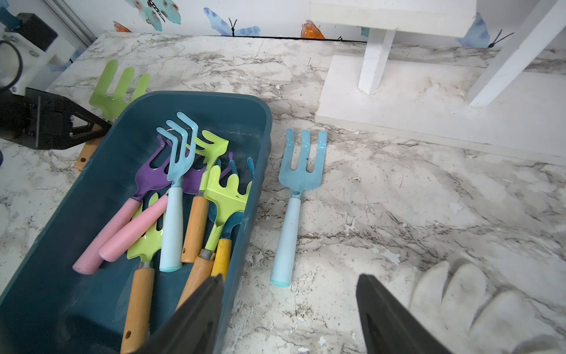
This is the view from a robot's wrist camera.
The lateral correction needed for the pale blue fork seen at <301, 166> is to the right.
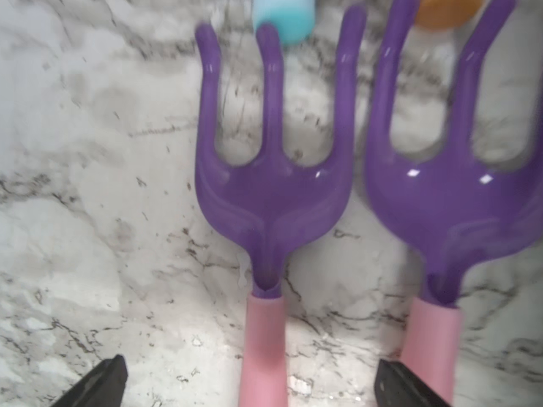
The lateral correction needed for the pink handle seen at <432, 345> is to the right.
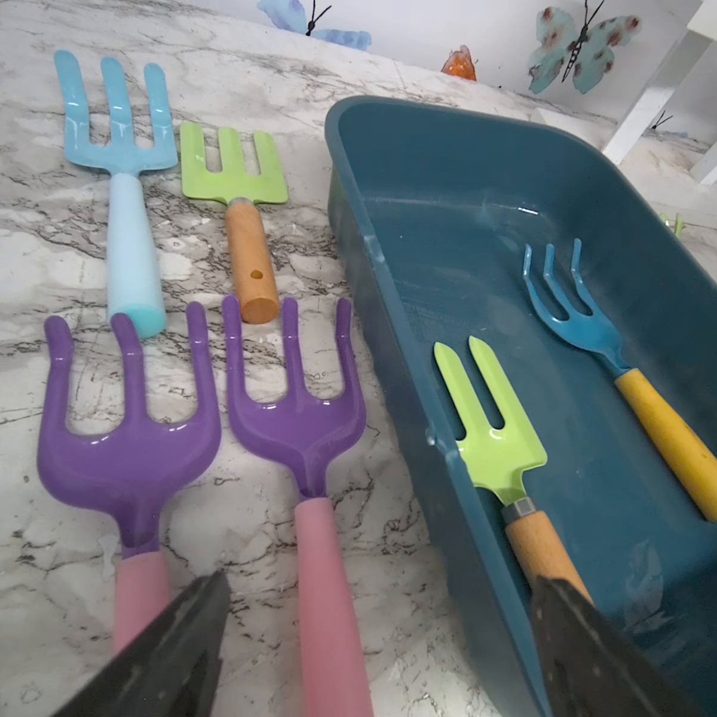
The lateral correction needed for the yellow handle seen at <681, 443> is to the right.
